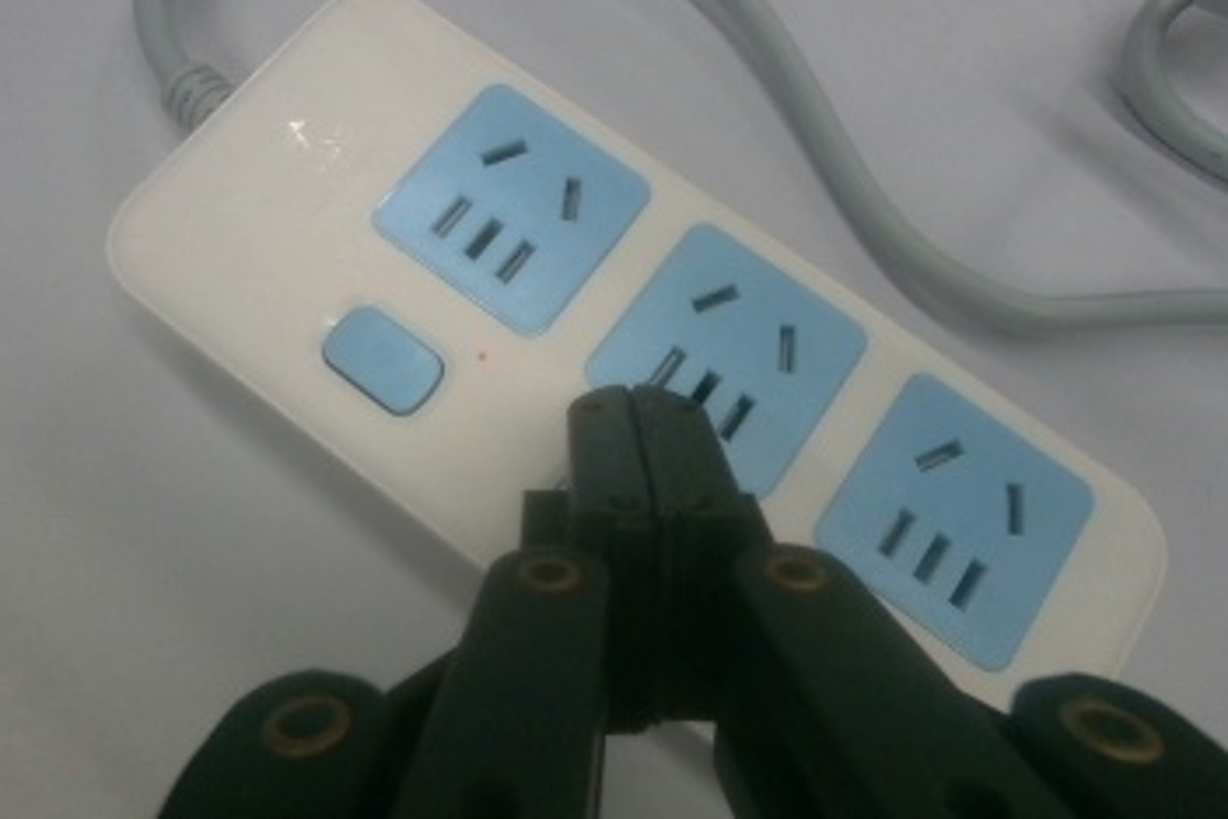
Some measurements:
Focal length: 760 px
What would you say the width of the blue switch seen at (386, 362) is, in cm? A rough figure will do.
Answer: 1
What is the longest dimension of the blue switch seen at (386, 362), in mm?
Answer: 18
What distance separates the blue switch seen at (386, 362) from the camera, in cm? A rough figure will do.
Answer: 12
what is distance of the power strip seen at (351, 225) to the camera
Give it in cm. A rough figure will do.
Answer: 12
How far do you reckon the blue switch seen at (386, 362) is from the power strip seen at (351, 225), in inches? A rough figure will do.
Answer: 1
